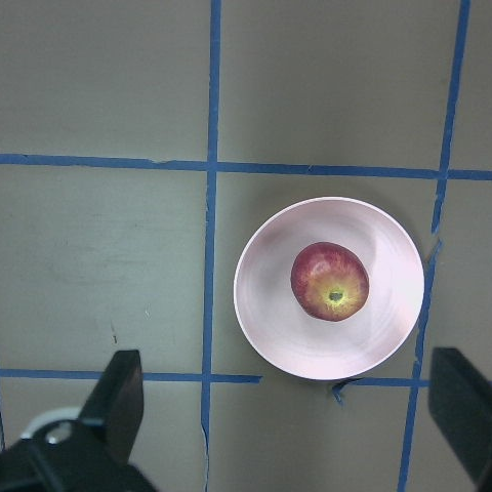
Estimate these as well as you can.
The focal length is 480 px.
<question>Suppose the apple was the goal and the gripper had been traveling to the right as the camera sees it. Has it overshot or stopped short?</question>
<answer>stopped short</answer>
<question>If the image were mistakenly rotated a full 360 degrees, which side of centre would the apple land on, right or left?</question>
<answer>right</answer>
